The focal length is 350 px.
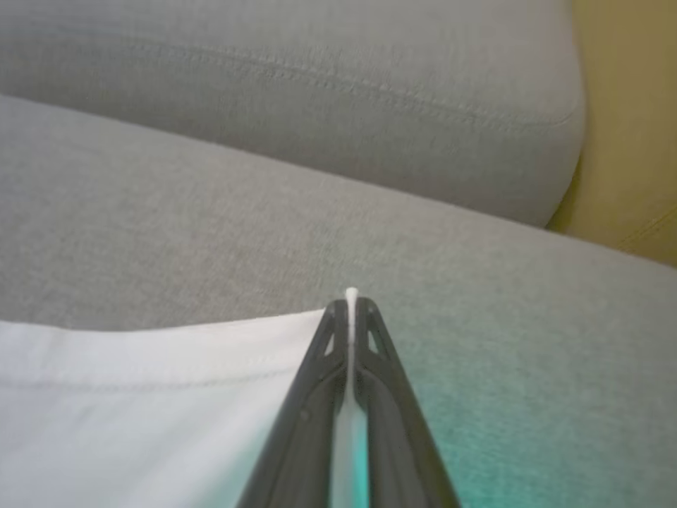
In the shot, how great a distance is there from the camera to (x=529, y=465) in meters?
0.100

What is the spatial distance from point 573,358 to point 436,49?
0.932ft

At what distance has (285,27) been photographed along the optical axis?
31.1 cm

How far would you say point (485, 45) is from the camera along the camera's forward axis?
1.080 feet

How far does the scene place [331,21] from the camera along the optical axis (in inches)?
12.53

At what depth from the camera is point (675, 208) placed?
239 mm

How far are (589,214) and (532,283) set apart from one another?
21.7cm

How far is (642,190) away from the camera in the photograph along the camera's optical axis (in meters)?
0.263

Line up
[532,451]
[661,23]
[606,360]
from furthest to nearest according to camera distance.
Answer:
[661,23]
[606,360]
[532,451]

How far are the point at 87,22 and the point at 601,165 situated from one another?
47.2 centimetres

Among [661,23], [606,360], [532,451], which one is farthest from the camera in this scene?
[661,23]

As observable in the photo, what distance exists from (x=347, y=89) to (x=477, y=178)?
126mm

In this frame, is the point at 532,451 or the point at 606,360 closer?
the point at 532,451

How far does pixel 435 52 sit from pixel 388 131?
0.304ft

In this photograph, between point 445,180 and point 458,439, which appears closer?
point 458,439

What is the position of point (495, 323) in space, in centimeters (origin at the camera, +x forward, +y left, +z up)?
(13.9, -6.4, -2.8)

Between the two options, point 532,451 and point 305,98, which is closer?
point 532,451

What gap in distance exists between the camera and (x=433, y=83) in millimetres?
291

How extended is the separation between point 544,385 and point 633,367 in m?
0.044

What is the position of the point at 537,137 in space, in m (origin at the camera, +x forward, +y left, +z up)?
(0.289, -0.165, 0.096)

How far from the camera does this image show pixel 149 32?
12.09 inches

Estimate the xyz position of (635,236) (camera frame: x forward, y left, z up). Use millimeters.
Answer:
(269, -238, 15)

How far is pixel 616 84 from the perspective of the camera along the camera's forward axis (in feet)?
1.033
